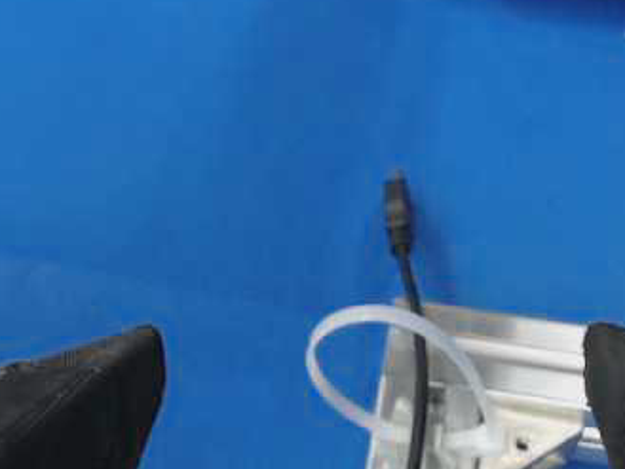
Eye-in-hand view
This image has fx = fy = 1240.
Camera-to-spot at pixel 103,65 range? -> Roughly 0.460 metres.
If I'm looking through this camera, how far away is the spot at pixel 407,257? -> About 0.394 metres.
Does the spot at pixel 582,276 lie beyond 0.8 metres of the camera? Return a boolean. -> false
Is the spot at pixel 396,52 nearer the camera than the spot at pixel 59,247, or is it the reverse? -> Pretty sure it's the spot at pixel 59,247.
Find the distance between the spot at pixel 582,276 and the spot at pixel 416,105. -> Looks like 0.094 metres.
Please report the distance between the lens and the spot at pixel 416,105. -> Roughly 0.453 metres from the viewpoint.
